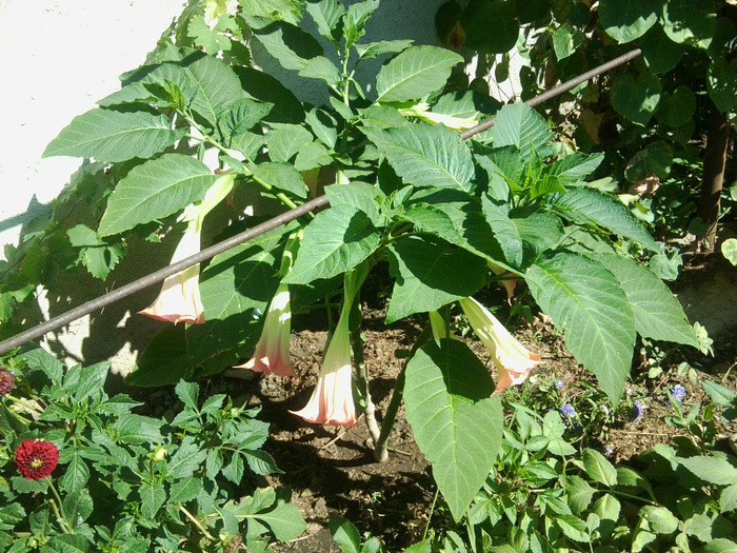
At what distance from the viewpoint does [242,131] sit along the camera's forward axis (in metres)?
1.43

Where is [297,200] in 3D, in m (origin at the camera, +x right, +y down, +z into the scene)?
(-0.18, -0.19, 1.57)

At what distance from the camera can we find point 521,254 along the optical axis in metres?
1.07

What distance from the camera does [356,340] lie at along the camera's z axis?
1714 mm

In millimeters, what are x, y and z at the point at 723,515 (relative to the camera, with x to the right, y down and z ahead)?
(973, 655, 1729)

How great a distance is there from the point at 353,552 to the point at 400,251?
2.47ft

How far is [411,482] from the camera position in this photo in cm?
195

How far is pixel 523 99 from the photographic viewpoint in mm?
2889

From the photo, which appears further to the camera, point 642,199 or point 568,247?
point 642,199

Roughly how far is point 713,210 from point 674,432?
103cm

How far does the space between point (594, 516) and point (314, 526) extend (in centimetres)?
77

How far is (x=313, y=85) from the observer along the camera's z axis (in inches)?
94.2

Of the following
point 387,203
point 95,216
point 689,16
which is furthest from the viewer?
point 689,16

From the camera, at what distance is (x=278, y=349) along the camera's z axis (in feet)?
4.82

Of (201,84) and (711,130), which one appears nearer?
(201,84)

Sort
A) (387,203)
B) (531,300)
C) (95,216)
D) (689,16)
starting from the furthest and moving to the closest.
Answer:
1. (531,300)
2. (689,16)
3. (95,216)
4. (387,203)

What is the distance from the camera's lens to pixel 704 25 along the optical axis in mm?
2176

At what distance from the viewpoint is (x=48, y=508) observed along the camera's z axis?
1321 mm

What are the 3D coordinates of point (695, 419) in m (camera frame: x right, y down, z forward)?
(1.03, 0.45, 1.99)

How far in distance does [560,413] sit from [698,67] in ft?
4.85

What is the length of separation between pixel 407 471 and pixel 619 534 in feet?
2.05

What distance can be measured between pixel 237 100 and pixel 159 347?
0.83 meters

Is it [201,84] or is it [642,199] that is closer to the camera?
[201,84]
